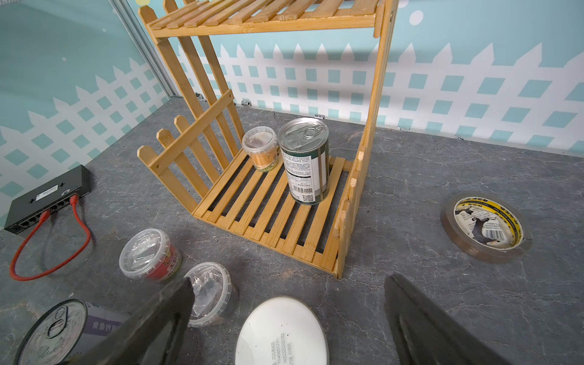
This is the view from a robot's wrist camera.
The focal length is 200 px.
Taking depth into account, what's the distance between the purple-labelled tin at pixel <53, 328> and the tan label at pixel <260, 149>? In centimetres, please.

35.0cm

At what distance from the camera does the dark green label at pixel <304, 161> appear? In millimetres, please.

299mm

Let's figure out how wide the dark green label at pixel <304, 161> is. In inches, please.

2.8in

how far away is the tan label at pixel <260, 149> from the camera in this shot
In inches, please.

15.2in

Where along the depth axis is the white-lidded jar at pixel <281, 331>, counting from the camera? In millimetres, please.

194mm

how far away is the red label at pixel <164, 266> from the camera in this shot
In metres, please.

0.323m

